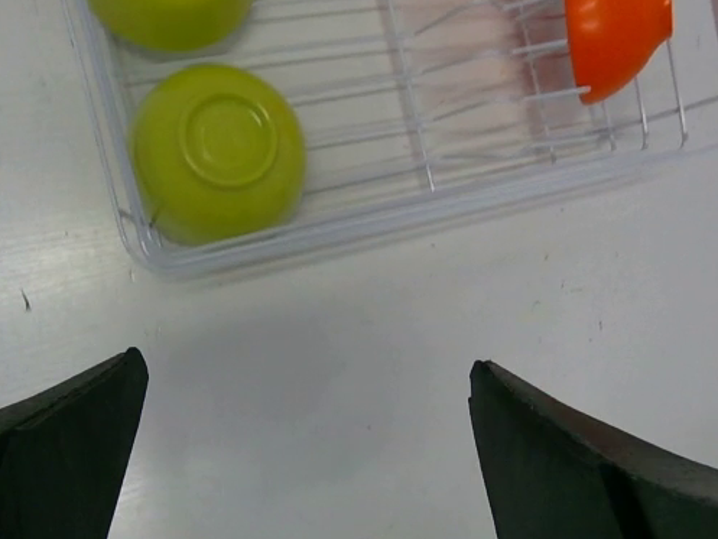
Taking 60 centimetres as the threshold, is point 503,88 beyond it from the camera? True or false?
false
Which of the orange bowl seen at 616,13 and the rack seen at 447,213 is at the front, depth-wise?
orange bowl
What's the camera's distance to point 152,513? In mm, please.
351
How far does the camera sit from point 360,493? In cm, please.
40.4
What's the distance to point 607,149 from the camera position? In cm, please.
49.8
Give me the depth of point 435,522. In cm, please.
42.5
